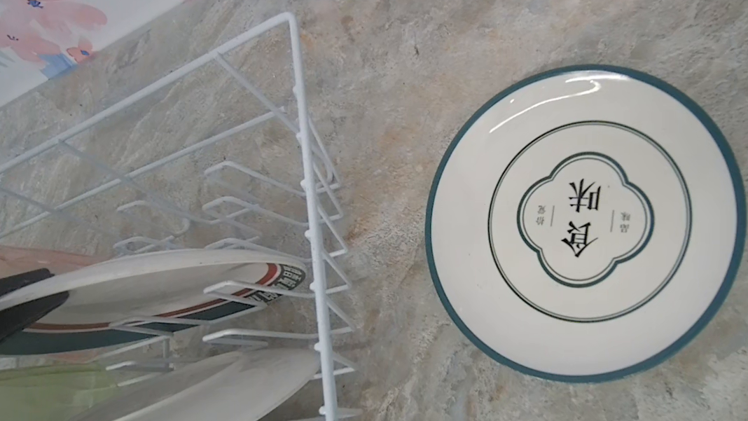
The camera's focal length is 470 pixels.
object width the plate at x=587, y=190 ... 7.0 inches.
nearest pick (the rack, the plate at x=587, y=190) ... The plate.
